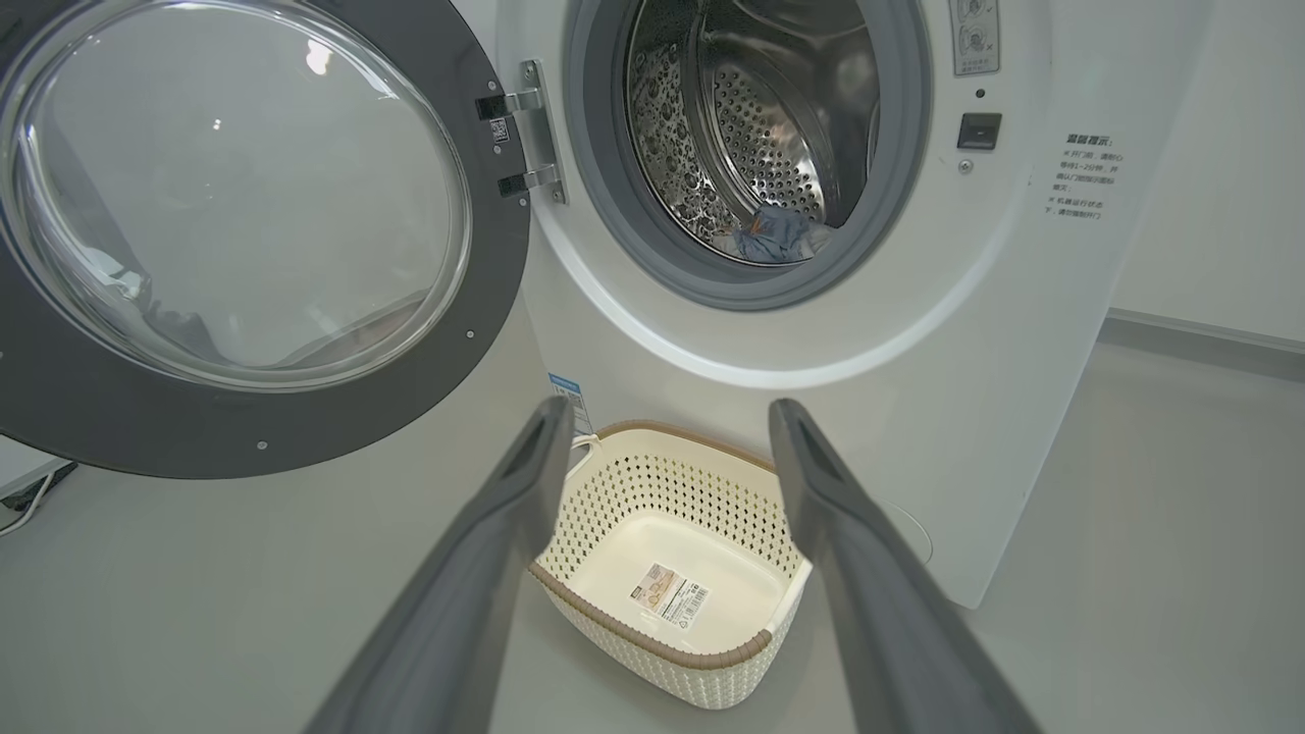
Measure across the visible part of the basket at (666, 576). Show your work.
True size: about 25.3 cm
Opposite edges: (631, 670), (716, 444)
Size in the image = sqrt((716 - 631)^2 + (670 - 444)^2) = 241 px
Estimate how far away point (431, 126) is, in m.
0.408
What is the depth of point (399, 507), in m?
0.775
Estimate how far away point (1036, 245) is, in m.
0.317
